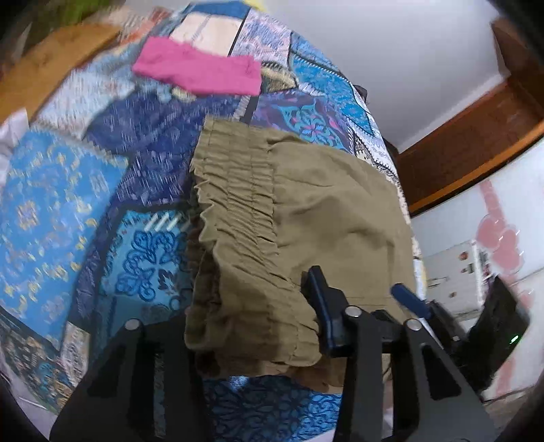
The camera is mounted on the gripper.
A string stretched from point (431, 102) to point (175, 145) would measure 2.348 meters.
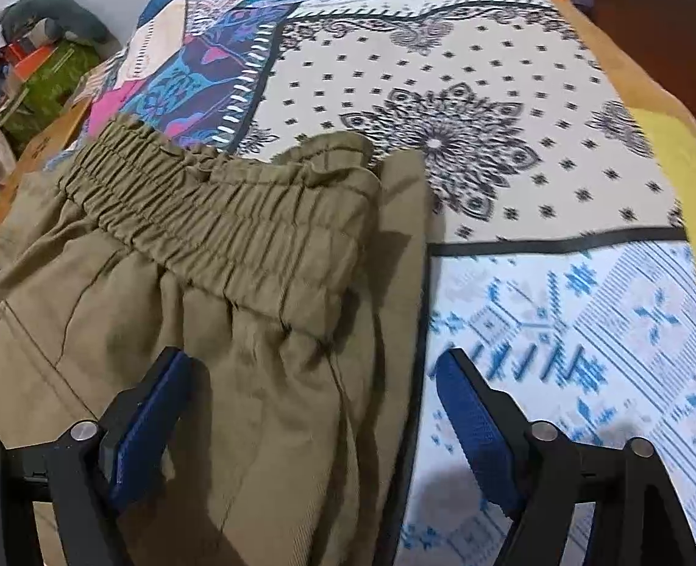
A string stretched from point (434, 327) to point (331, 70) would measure 0.189 meters.
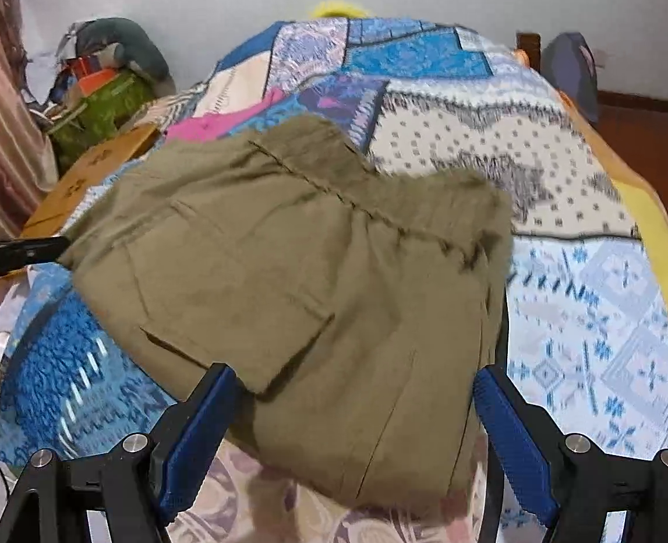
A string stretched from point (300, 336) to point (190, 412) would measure 0.056 meters.
